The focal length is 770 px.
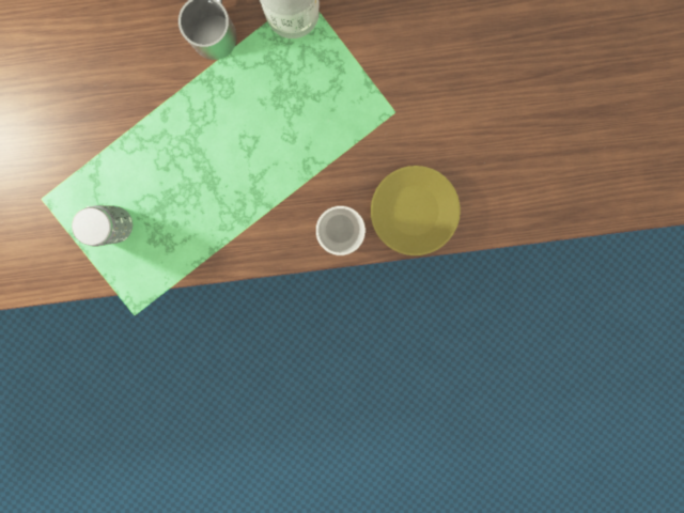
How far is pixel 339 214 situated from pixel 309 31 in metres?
0.302

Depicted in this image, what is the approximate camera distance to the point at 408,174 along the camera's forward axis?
4.169 ft

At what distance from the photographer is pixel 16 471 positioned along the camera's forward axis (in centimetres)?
204.5

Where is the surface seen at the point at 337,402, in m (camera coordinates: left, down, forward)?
(0.013, 0.386, 2.045)

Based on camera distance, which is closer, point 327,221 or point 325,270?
point 327,221

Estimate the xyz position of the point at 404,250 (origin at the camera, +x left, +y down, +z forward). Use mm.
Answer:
(-103, -10, 1273)

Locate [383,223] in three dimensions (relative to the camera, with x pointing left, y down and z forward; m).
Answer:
(-0.068, -0.054, 1.278)

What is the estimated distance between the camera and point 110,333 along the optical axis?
202.4 centimetres

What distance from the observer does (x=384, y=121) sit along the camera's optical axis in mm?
1280

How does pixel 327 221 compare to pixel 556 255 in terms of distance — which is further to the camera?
pixel 556 255

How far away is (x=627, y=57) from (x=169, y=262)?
0.834 metres

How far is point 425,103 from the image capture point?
1280mm

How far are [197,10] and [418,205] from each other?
471 millimetres

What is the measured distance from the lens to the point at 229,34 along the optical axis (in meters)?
1.191

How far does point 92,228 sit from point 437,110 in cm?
58.2

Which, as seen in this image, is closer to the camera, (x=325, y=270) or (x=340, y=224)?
(x=340, y=224)

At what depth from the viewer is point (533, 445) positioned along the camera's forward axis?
2.060 m

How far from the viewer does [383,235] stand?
4.173 ft

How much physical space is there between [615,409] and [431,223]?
42.01 inches

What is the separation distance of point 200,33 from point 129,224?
1.093ft

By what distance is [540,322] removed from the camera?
203.8 centimetres
